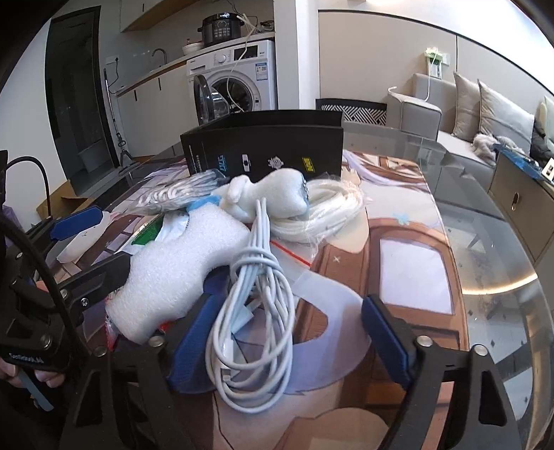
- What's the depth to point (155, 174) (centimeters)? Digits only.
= 34.2
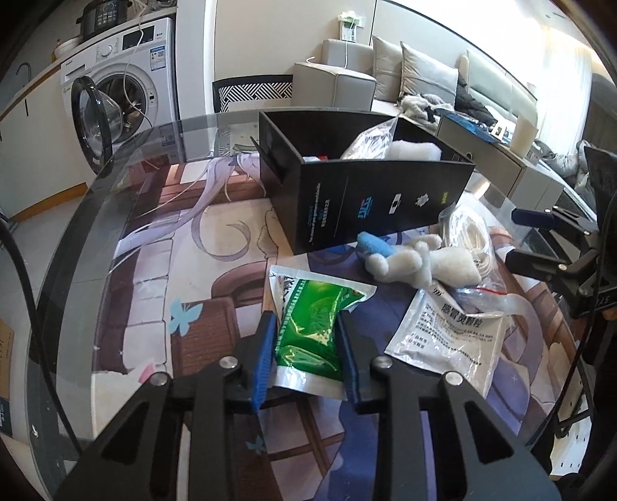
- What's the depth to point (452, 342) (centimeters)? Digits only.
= 12.7
